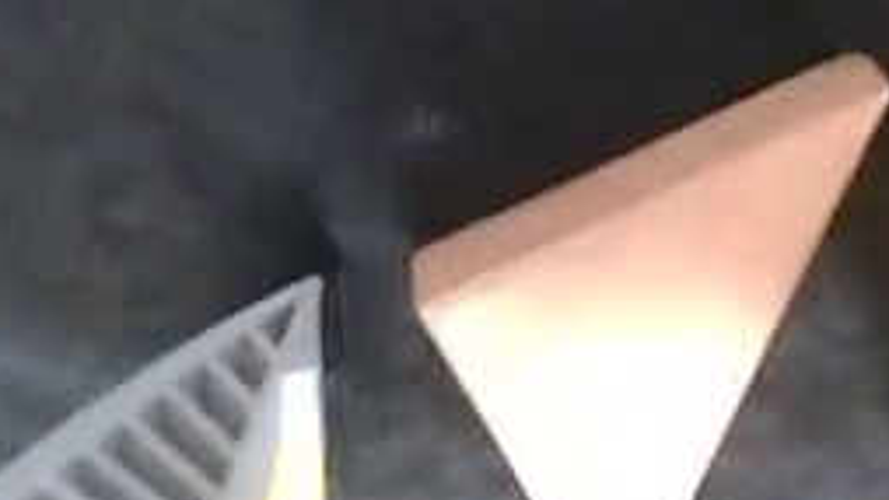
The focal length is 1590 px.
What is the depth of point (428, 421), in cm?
11.7
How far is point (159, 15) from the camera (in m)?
0.102
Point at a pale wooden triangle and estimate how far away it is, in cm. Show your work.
Pixel: (642, 305)
Opposite edges: (483, 220), (762, 358)
Span in pixels = √((762 − 483)² + (358 − 220)²) = 311 px
Real span ≈ 2.4 cm
Depth = focal length × real span / span in pixels = 1590 × 2.4 / 311 = 12.3 cm
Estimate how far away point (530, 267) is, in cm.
11.0
